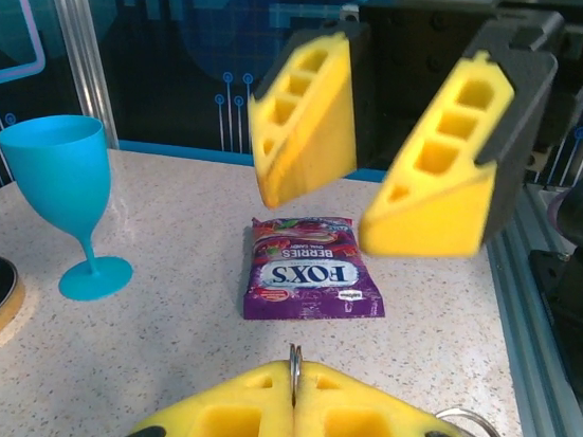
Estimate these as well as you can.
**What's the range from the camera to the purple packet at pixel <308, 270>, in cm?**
41.9 centimetres.

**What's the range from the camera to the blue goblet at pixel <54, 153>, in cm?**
32.5 centimetres.

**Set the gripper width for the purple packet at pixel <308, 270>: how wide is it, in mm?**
119 millimetres.

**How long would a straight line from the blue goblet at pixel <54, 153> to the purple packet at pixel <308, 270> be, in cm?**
24.8 centimetres.

